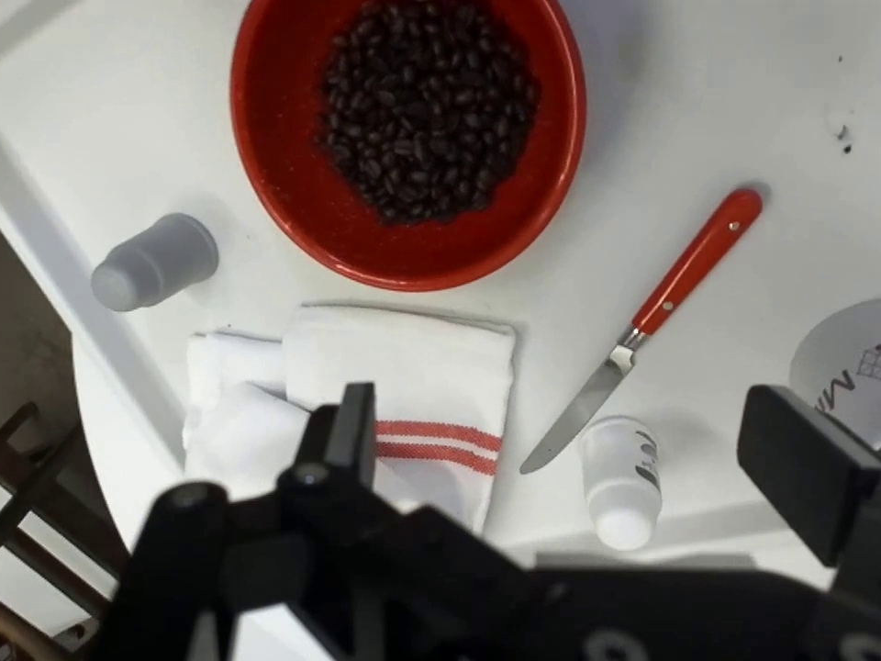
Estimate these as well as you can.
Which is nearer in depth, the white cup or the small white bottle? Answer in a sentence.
The closer one is the white cup.
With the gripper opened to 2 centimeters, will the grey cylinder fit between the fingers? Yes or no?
no
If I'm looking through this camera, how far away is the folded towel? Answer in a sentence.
It's roughly 40.7 centimeters from the lens.
